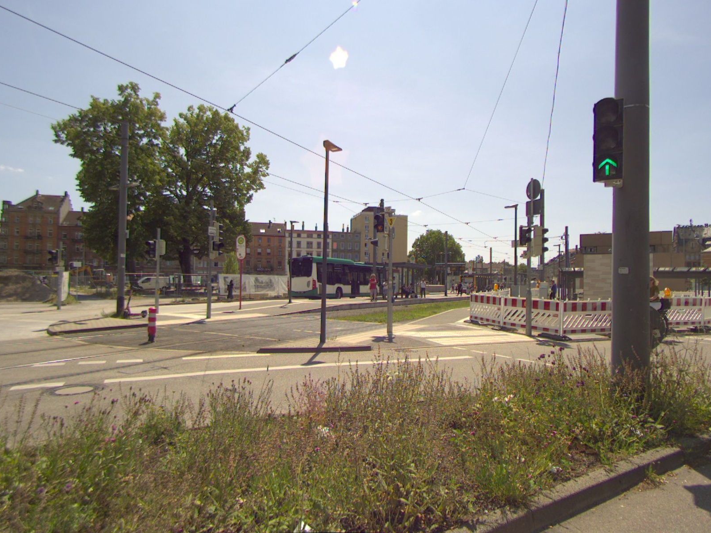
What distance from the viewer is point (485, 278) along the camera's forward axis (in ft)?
219

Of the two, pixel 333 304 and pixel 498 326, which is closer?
pixel 498 326

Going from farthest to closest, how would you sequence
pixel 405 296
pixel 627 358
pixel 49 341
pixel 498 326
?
pixel 405 296, pixel 498 326, pixel 49 341, pixel 627 358

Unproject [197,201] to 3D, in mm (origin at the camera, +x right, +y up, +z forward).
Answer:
(-18170, 7193, 49636)

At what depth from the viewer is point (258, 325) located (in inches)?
548

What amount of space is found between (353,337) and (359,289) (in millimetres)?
25688

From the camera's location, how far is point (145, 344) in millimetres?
9917

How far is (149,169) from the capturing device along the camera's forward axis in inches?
1553

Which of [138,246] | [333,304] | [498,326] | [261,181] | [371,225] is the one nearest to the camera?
[371,225]

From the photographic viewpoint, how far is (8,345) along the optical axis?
893cm

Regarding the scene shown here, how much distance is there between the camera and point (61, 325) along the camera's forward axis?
11.9 meters

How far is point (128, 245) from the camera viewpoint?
42117mm

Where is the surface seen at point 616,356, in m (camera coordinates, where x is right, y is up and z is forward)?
(2.65, -0.89, 4.58)

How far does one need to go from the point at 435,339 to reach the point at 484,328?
10.4 feet

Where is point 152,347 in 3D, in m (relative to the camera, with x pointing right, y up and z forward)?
(-4.43, -1.69, 9.34)

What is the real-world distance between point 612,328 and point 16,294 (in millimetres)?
36847

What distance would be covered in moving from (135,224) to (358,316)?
32.3 meters

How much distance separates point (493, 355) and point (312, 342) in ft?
12.6

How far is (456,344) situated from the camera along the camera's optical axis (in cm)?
1065

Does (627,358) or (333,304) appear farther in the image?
(333,304)

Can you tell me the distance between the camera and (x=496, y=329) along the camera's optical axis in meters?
13.7

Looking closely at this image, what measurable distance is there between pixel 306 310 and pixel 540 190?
55.2ft

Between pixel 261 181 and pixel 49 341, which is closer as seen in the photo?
pixel 49 341
